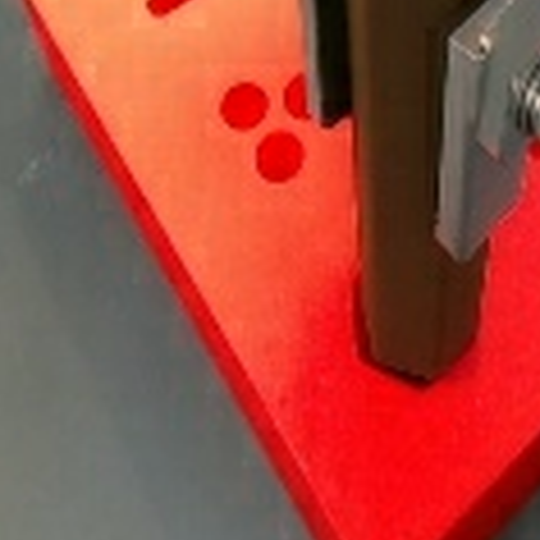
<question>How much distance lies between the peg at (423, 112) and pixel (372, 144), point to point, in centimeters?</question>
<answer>1.4</answer>
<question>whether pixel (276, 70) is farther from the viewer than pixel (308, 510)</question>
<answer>Yes</answer>
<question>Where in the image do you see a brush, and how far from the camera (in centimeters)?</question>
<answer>No brush visible</answer>
